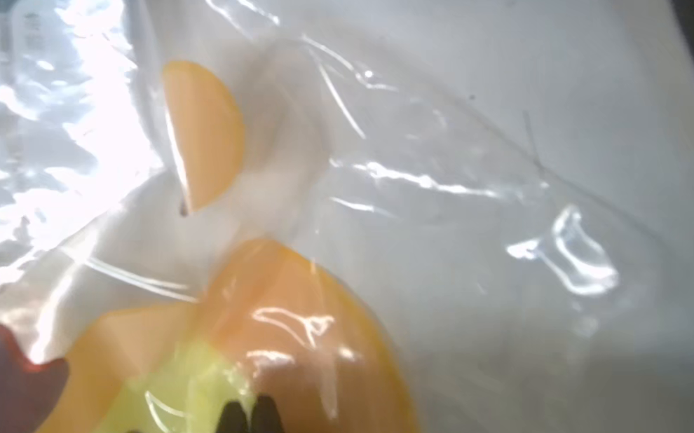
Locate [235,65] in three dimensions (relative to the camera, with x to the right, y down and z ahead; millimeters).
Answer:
(-27, -35, 110)

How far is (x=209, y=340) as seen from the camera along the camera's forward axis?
0.104 metres

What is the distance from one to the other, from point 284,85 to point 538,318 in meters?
0.066

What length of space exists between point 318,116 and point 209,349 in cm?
5.4

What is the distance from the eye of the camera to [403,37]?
0.104m

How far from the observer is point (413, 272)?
10.0 centimetres

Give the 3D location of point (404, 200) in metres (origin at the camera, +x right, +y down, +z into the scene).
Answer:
(0.011, -0.004, 0.101)

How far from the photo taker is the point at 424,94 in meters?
0.102

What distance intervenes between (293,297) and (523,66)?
6.3 cm

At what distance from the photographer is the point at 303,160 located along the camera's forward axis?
10.5 centimetres

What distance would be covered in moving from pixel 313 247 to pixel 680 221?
0.204 feet

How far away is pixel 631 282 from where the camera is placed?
9.3 cm

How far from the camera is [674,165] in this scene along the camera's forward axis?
0.093 metres

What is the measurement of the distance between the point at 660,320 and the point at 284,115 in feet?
0.244

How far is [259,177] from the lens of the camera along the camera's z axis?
4.23 inches

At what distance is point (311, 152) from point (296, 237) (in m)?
0.018

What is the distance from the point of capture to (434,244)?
0.327 ft

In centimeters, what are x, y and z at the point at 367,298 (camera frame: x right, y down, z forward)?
(0.3, 1.5, 10.1)
